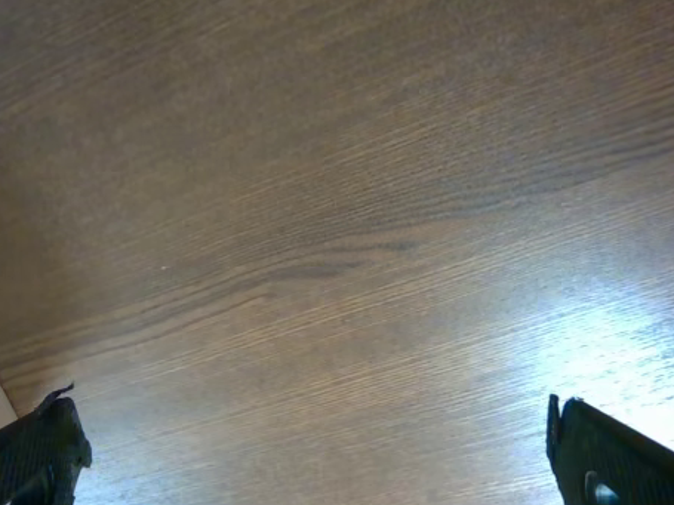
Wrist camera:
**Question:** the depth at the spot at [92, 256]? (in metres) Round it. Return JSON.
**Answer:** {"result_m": 0.33}

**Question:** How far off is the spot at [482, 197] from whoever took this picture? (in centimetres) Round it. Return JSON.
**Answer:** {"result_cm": 30}

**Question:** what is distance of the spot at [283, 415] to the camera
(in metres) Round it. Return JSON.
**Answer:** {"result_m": 0.34}

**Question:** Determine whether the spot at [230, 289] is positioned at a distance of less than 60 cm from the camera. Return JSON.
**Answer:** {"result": true}

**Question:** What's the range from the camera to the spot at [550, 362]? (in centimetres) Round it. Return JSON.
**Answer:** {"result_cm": 32}

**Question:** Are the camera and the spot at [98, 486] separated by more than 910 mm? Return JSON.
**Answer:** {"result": false}

